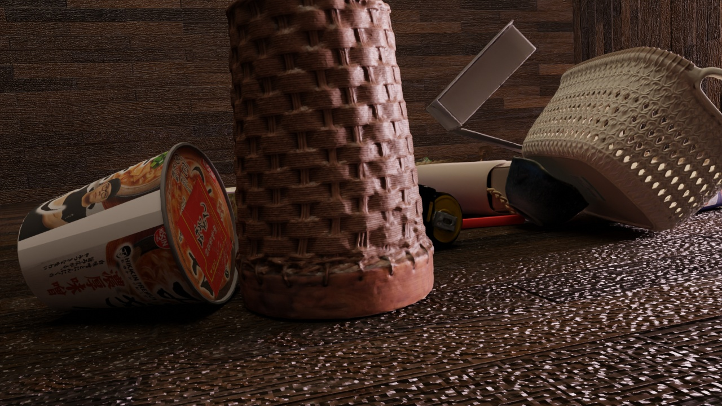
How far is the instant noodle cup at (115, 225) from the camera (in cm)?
39.5
